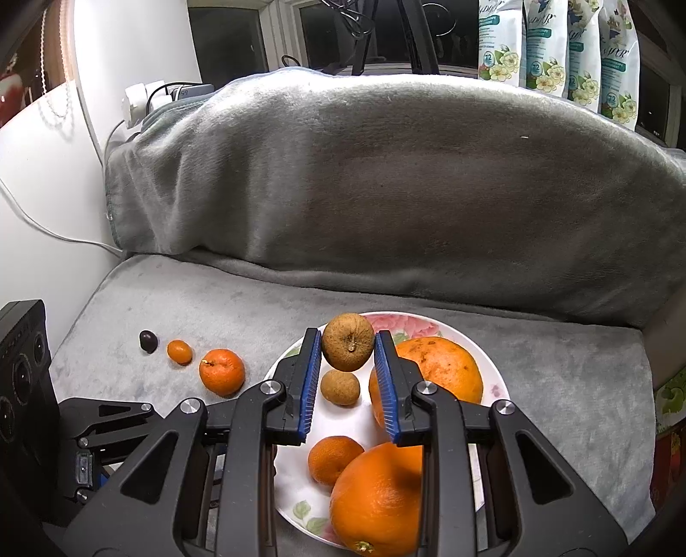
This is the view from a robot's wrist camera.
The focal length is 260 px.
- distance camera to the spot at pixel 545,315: 21.2 cm
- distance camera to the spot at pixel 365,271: 26.4 cm
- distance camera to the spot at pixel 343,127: 16.1 cm
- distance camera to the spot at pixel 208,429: 6.1 cm
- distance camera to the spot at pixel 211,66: 53.6 cm
